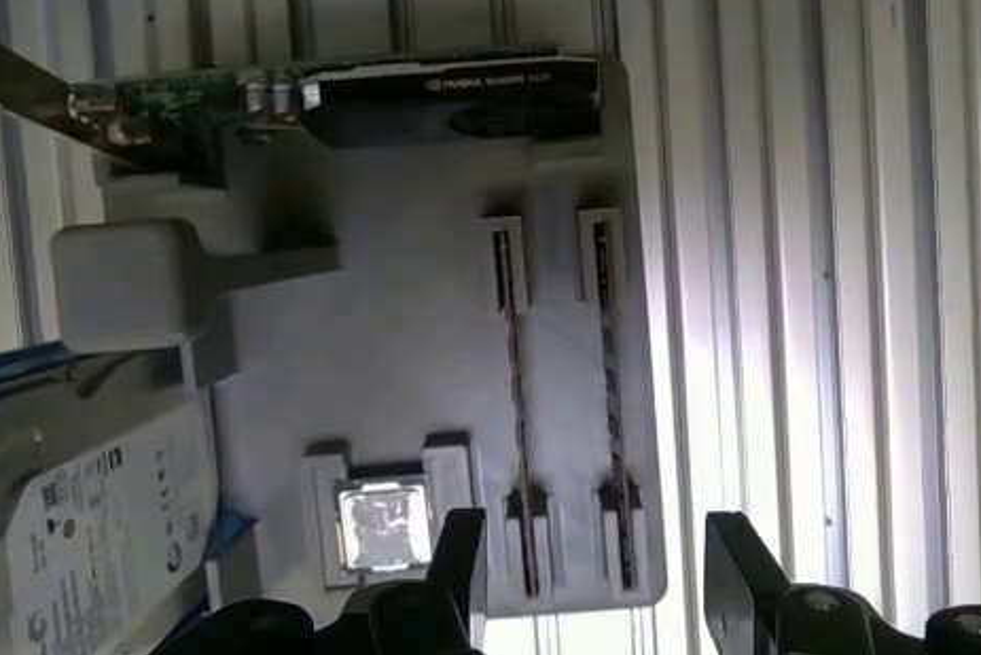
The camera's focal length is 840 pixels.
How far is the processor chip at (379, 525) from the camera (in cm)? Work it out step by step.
Real size ≈ 3.4 cm
Opposite edges: (340, 529), (429, 522)
Apparent size = sqrt((429 - 340)^2 + (529 - 522)^2) = 89 px
Distance = focal length * real size / apparent size = 840 * 3.4 / 89 = 32.1 cm
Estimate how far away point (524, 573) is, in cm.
32.0
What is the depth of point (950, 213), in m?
0.32
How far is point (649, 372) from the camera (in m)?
0.32
